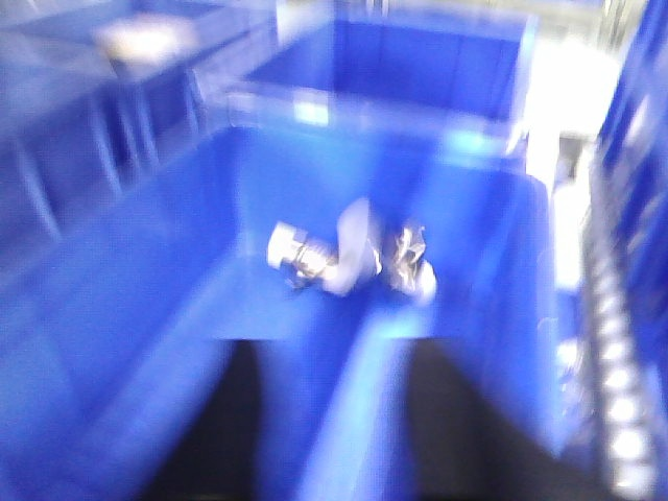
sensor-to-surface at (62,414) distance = 36.3 cm.
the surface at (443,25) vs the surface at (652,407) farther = The surface at (443,25).
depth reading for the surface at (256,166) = 54.4 cm.
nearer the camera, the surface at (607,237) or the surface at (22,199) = The surface at (22,199).
